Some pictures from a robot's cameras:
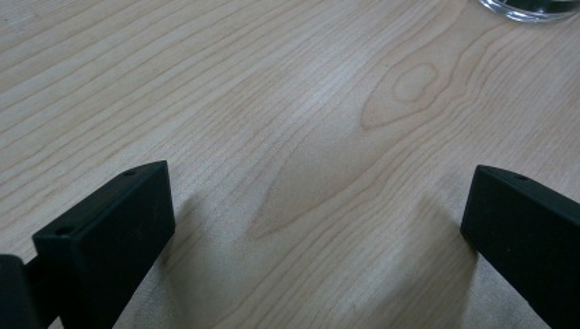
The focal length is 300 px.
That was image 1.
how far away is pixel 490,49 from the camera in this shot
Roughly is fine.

129 mm

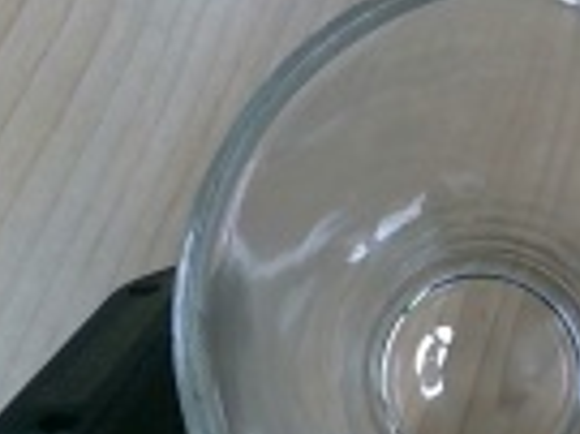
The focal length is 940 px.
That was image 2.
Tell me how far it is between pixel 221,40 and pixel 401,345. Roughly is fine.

76 mm

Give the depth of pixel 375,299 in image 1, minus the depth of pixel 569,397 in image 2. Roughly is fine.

-81 mm

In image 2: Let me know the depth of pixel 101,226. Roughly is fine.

199 mm

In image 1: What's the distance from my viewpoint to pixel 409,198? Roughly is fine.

102 mm

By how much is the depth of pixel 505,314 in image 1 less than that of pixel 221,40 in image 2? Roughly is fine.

116 mm

